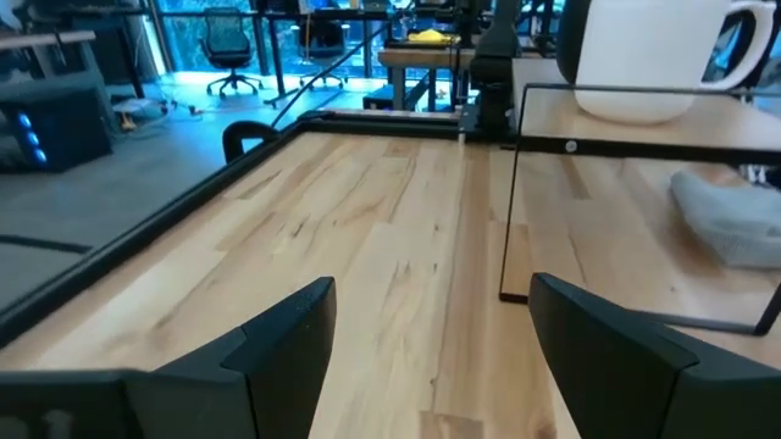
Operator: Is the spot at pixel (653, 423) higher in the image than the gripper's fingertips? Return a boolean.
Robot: False.
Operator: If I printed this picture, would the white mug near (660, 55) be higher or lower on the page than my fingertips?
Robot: The white mug near (660, 55) is higher in the picture.
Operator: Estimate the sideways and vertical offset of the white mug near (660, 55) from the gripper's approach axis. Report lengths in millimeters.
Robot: Move 175mm right and 73mm up.
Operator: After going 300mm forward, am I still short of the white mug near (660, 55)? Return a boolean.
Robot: false
